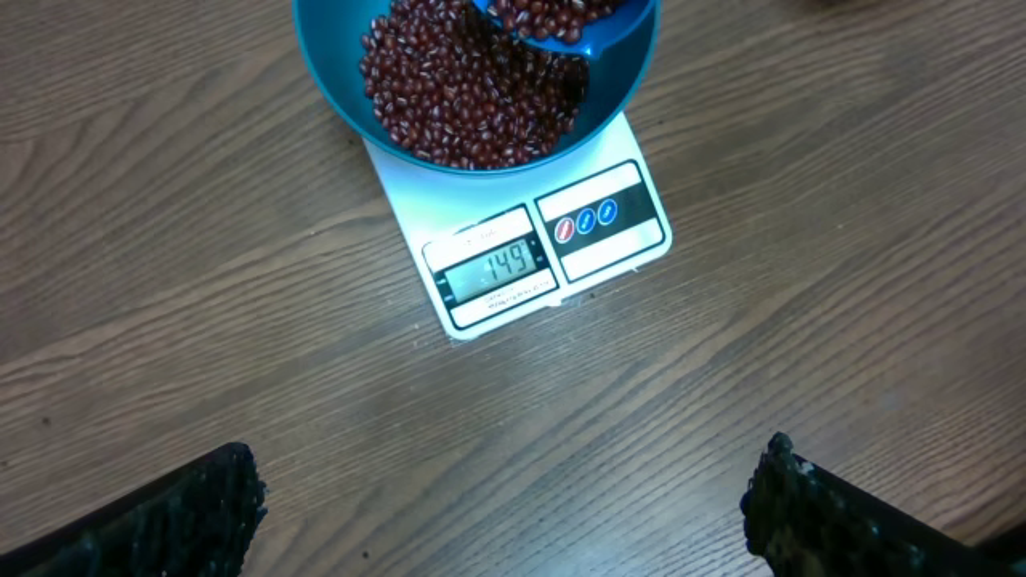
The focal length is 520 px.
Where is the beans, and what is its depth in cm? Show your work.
Pixel: (457, 104)
Edge pixels: (361, 38), (558, 137)
Size in pixels = √((558 − 361)² + (137 − 38)²) = 220 px
Actual size ≈ 12.1 cm
Depth = focal length × actual size / size in pixels = 520 × 12.1 / 220 = 28.6 cm
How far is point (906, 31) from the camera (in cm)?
35.9
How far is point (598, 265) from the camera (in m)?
0.321
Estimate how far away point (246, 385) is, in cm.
32.0
